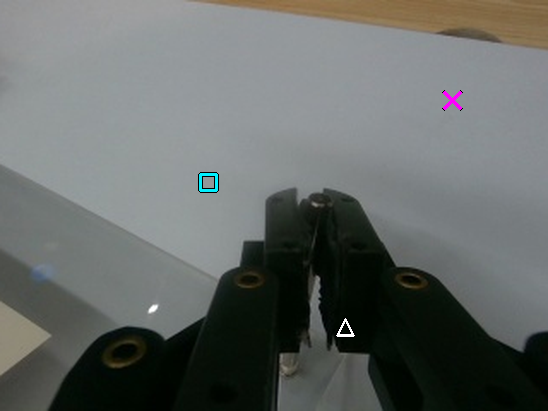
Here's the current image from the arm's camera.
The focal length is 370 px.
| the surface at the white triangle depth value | 3.1 in |
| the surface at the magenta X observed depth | 6.8 in |
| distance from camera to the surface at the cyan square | 7.2 in |
